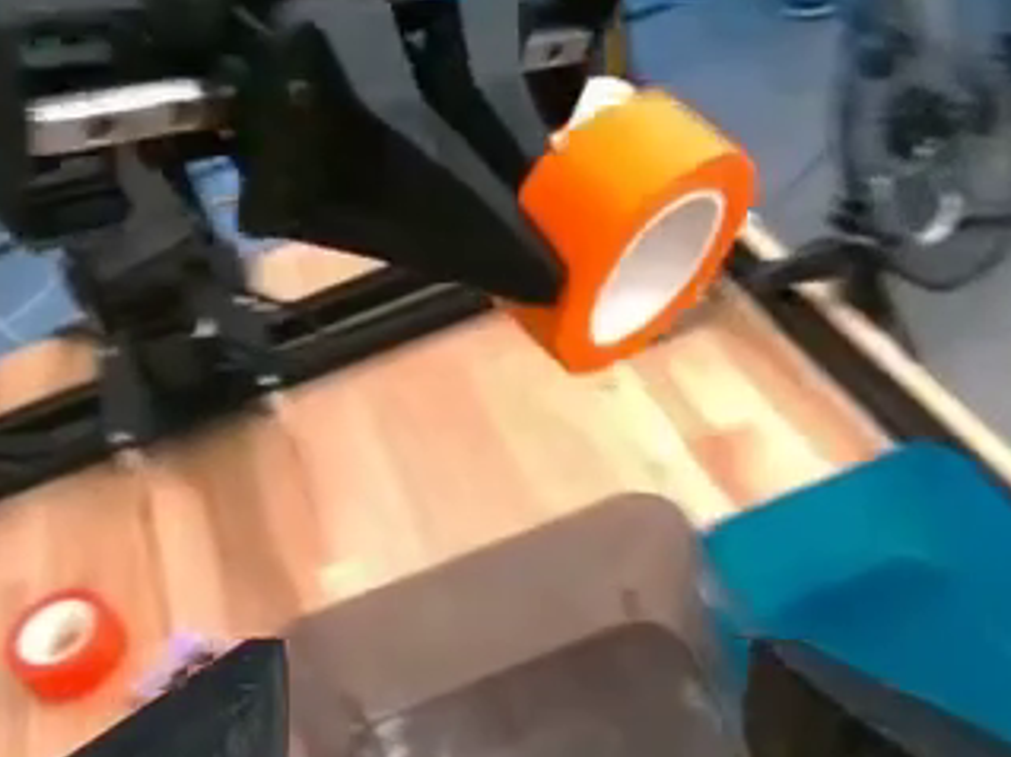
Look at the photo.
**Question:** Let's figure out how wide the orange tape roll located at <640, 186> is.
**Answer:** 56 mm

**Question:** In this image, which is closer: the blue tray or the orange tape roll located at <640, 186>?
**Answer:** the orange tape roll

